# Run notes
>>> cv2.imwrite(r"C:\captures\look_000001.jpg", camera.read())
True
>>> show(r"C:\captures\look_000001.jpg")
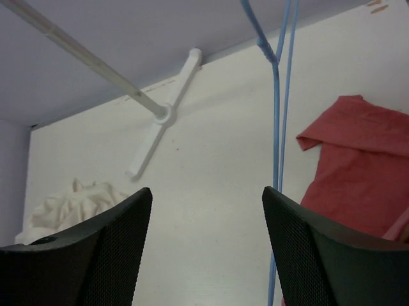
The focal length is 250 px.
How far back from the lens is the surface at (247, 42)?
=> 617 mm.
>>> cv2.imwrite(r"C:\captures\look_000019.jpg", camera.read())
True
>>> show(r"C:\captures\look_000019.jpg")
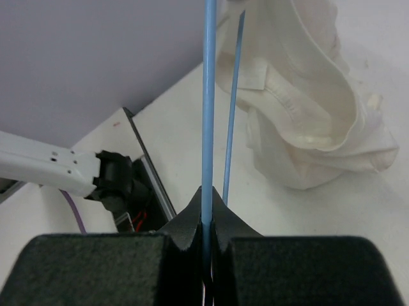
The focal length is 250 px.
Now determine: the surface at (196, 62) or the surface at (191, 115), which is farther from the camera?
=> The surface at (196, 62).
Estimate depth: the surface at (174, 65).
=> 680 mm.
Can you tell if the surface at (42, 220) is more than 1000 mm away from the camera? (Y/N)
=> N.
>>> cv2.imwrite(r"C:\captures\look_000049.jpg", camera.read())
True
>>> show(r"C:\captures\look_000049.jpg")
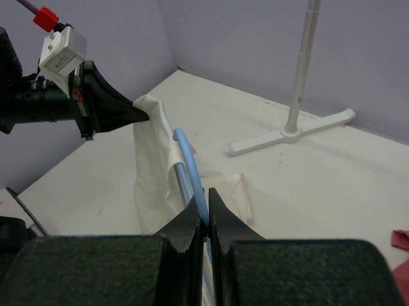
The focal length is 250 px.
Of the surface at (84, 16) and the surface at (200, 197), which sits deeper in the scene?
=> The surface at (84, 16).
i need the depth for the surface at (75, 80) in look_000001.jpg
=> 696 mm.
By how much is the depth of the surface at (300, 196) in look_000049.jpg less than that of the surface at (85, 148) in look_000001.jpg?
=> 159 mm.
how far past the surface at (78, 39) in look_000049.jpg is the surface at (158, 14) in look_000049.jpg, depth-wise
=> 617 mm.
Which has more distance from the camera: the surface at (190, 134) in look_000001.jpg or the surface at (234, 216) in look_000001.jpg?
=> The surface at (190, 134) in look_000001.jpg.
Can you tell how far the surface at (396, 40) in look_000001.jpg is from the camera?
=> 481 mm.
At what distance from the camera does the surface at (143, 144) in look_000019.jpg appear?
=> 613 mm.
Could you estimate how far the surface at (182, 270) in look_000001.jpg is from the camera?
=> 539 mm.
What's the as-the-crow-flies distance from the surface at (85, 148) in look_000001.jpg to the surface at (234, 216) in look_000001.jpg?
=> 496 mm.
